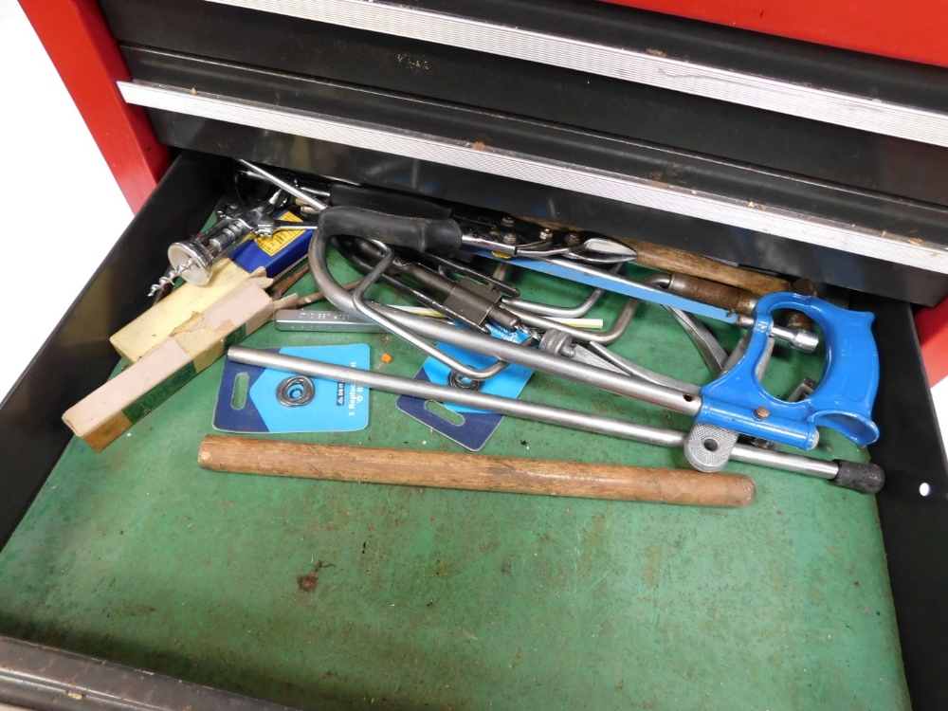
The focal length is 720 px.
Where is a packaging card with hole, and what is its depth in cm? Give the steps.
Location: (293, 396)
Endpoints: (217, 404), (367, 387)
Size in pixels = √((367 − 217)² + (404 − 387)²) = 151 px
True size ≈ 10.2 cm
Distance = focal length × true size / size in pixels = 720 × 10.2 / 151 = 48.6 cm
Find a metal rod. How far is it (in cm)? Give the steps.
Location: (517, 408)
Endpoints: (227, 351), (834, 469)
Size in pixels = √((834 − 227)² + (469 − 351)²) = 618 px
True size ≈ 41.2 cm
Distance = focal length × true size / size in pixels = 720 × 41.2 / 618 = 48.0 cm
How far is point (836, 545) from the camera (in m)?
0.465
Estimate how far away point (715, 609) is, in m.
0.436
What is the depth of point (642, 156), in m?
0.444
